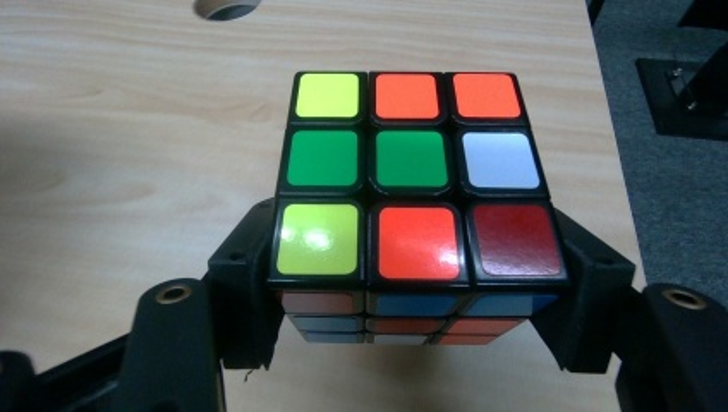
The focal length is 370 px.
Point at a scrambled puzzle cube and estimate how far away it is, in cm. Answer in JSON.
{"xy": [412, 170], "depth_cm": 7.3}
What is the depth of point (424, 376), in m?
0.13
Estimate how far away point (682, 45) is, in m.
1.19
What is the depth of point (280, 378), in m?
0.14
